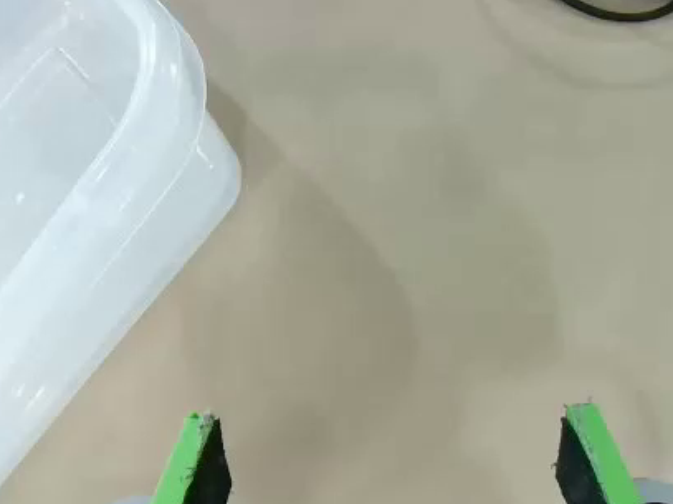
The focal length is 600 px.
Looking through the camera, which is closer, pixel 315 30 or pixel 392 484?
pixel 392 484

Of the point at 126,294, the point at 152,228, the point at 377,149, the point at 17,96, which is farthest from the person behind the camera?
the point at 17,96

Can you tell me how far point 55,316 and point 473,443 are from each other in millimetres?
165

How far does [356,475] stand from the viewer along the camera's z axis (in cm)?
23.8

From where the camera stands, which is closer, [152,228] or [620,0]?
[152,228]

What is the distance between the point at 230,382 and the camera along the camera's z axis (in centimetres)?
25.4

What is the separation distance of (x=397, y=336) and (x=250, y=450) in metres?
0.081

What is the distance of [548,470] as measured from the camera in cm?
22.2

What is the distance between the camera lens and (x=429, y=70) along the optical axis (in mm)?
256

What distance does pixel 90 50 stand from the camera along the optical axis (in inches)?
10.82

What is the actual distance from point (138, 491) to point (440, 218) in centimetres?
18.6

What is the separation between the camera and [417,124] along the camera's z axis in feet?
0.830

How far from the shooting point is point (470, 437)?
231 mm

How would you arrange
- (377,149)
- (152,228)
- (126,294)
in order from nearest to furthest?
(152,228)
(126,294)
(377,149)

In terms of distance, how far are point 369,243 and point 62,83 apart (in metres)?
0.180

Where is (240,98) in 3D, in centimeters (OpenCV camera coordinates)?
(-4.5, -7.2, 27.2)

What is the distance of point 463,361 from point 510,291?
3.4cm

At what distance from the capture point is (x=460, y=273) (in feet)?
0.790

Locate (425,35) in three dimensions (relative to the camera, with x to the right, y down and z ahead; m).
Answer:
(0.039, -0.099, 0.258)

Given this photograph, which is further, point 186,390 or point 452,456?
point 186,390

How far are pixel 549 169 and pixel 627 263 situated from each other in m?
0.051

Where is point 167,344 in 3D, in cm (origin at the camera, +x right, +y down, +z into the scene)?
(-7.7, 4.1, 26.2)

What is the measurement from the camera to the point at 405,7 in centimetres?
26.2
